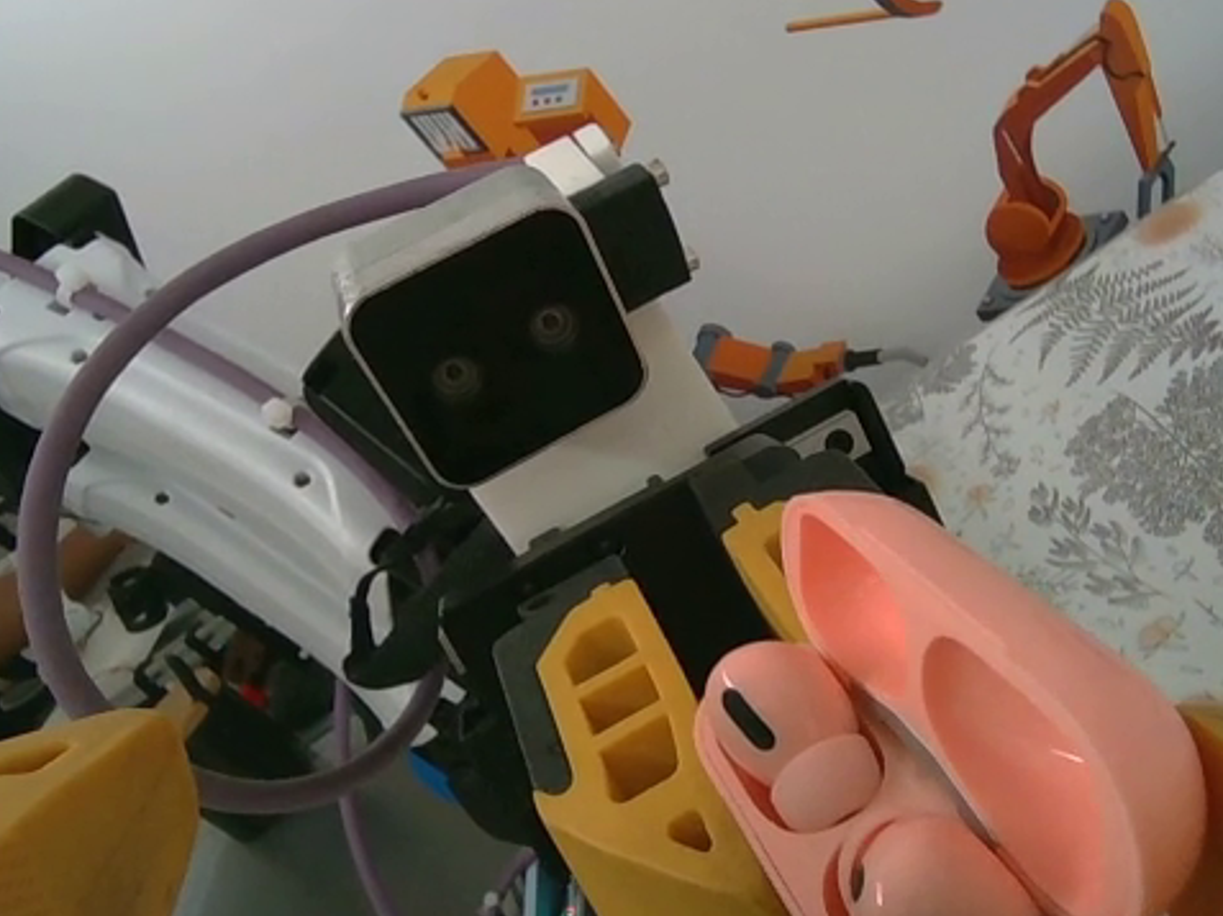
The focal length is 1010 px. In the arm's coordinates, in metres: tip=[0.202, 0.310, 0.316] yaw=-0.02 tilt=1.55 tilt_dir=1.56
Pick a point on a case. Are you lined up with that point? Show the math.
Case: at (993, 753)
Spot straight below the gripper: (779, 869)
Offset right in the picture: about 0.026 m
Offset up in the picture: about -0.001 m
Picture right, in the arm's axes = (cos(yaw), sin(yaw)) = (cos(-0.02), sin(-0.02)) = (1.000, -0.020)
Picture up, in the arm's axes = (-sin(yaw), cos(yaw)) = (0.020, 1.000)
Move = offset right * picture right + offset up * picture up = 0.026 * (1.000, -0.020) + (-0.001) * (0.020, 1.000) = (0.026, -0.002) m
Goal = tip + move = (0.202, 0.310) + (0.026, -0.002) = (0.228, 0.308) m
Length of the move = sqrt(0.026^2 + (-0.002)^2) = 0.026 m
Lined up (within 0.02 m)? 0.026 >= 0.02, so no
